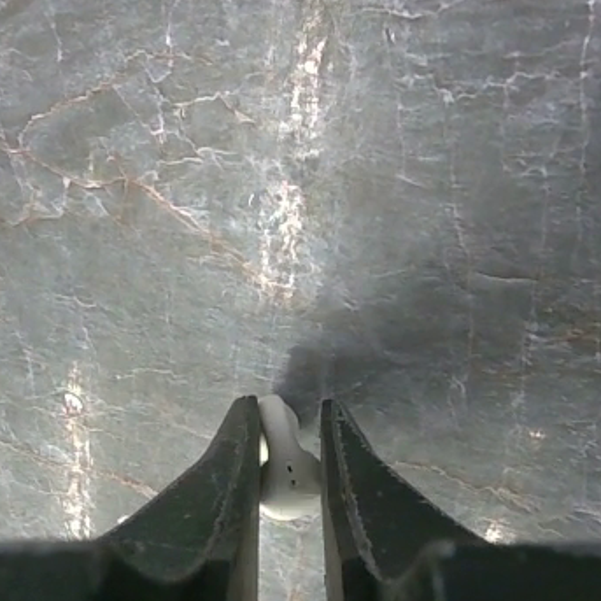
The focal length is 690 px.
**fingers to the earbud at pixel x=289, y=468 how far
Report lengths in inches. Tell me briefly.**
approx 0.4 inches

